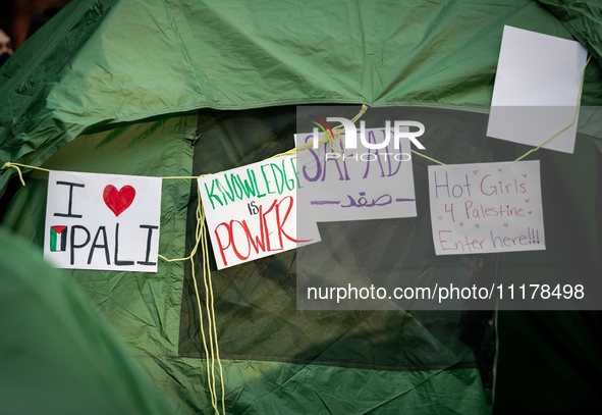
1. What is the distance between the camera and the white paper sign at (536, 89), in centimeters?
174.4cm
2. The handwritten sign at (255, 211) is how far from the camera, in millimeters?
1749mm
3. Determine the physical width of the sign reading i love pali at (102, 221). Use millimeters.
274mm
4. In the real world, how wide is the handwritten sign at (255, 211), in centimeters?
23.1cm
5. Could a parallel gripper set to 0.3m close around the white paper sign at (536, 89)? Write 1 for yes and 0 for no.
1
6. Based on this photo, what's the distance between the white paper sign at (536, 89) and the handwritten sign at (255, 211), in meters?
0.761m
